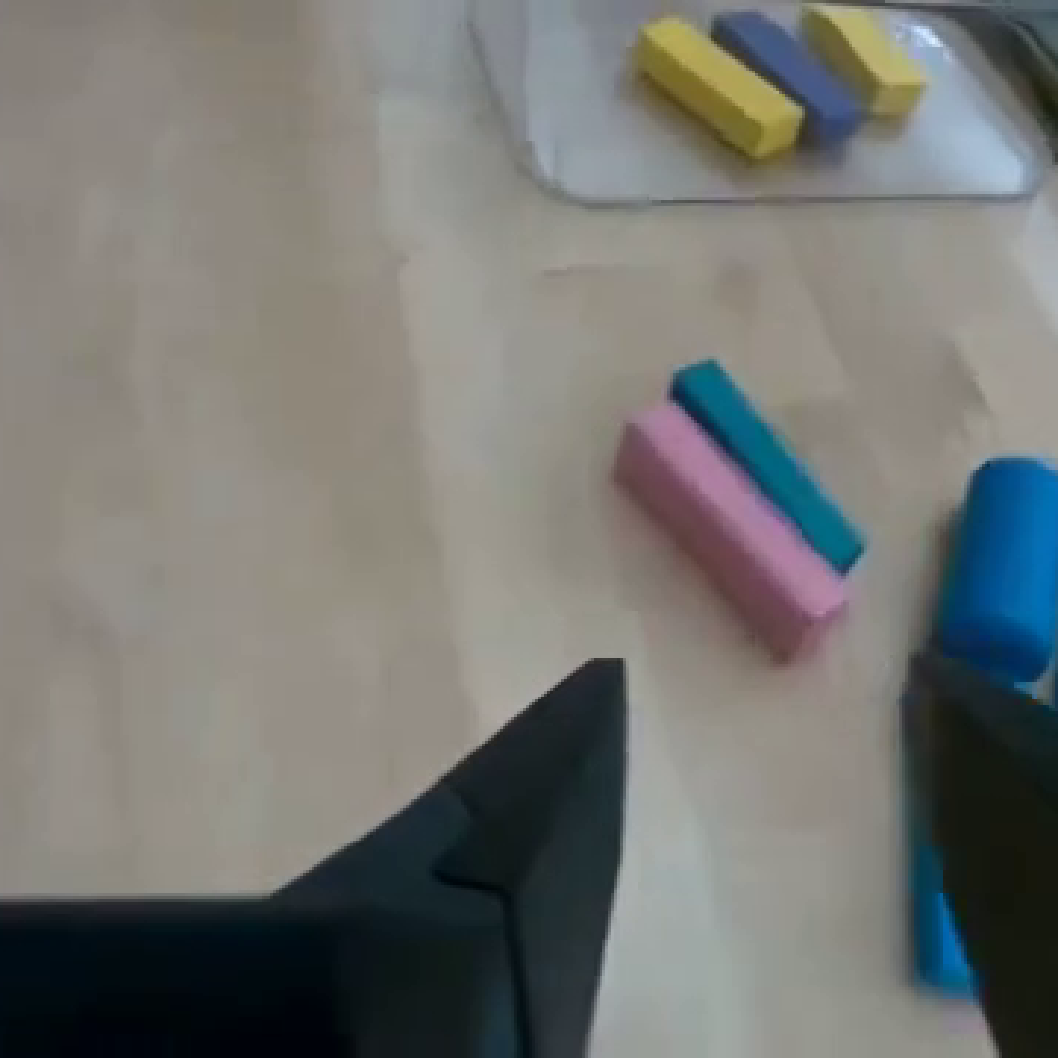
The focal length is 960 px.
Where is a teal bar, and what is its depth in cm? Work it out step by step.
Location: (768, 465)
Edges: (684, 368), (859, 555)
Apparent span = √((859 - 684)² + (555 - 368)²) = 256 px
Real span ≈ 7.1 cm
Distance = focal length · real span / apparent span = 960 · 7.1 / 256 = 26.6 cm
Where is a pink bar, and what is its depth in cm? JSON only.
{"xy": [730, 530], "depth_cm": 24.5}
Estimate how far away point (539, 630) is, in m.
0.242
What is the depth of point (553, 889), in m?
0.074
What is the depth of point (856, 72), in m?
0.401
